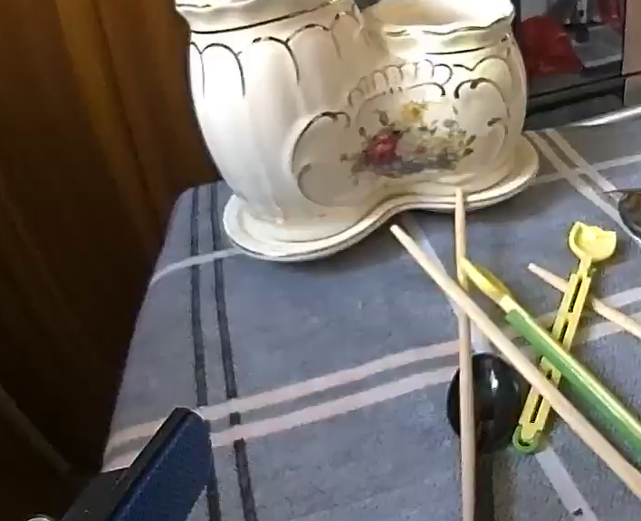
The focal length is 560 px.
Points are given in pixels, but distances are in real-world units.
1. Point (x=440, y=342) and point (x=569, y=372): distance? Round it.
6 centimetres
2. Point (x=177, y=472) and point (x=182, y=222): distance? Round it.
29 centimetres
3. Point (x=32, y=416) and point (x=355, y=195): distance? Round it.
55 centimetres
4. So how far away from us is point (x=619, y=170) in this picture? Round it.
32 centimetres
